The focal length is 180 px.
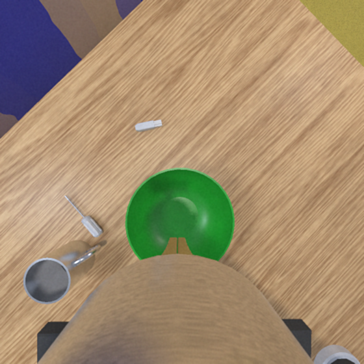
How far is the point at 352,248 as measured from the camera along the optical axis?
0.387 m

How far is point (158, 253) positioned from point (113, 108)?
302mm

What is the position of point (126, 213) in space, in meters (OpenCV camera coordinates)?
(-0.092, 0.054, 0.305)

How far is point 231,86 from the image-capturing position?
37.9 cm

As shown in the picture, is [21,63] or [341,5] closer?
[21,63]

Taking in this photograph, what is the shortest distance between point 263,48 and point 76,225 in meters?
0.533

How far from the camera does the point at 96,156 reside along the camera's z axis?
369 mm

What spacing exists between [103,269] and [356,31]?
1.957 m

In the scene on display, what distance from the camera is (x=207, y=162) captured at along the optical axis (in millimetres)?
377

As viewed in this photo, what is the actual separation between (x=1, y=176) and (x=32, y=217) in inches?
4.00

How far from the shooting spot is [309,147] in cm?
38.4

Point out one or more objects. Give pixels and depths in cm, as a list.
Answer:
- plug (148, 125): 35.8 cm
- bowl (180, 214): 37.0 cm
- screwdriver (88, 223): 35.0 cm
- mug (53, 276): 33.4 cm

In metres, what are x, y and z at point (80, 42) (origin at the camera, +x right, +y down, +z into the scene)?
(-0.279, -0.384, 0.499)

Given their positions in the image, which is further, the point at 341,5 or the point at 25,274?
the point at 341,5

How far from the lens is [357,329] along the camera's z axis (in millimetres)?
387

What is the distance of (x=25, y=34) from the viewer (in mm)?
391

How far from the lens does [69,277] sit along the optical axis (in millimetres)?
281

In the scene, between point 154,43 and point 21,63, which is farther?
point 21,63
